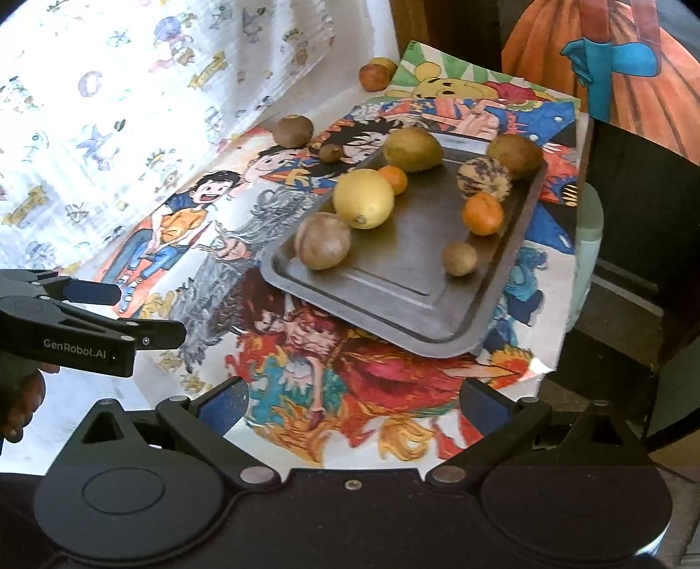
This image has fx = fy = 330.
From this vantage point, how far off is the small round fruit at column 322, row 240? -> 26.1 cm.
Tell me how wide the small round fruit at column 322, row 240 is. -> I'd put it at 4.8 cm.
